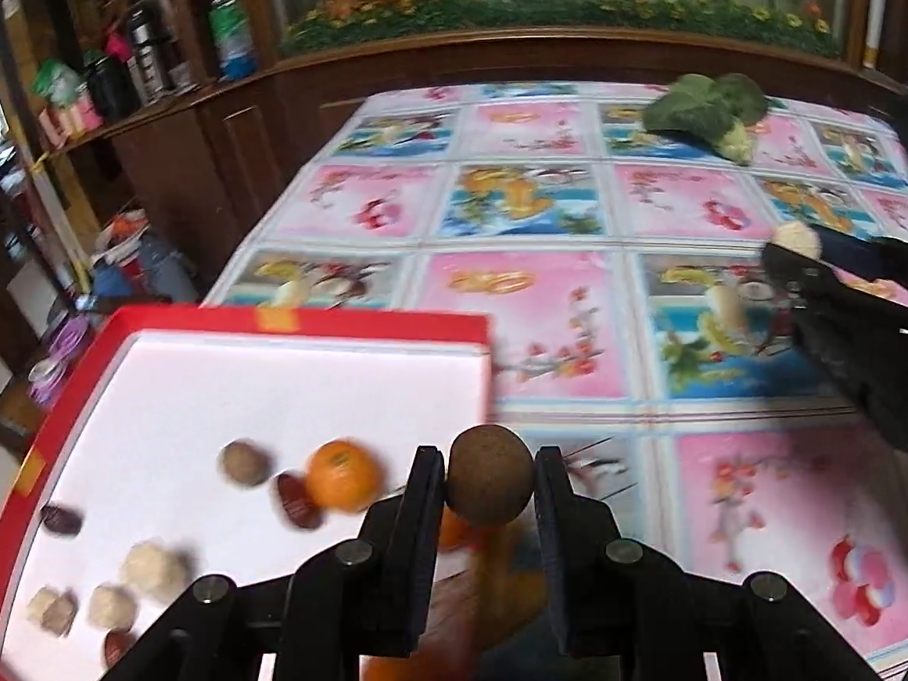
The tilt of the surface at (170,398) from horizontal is 3°.
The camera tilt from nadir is 45°.
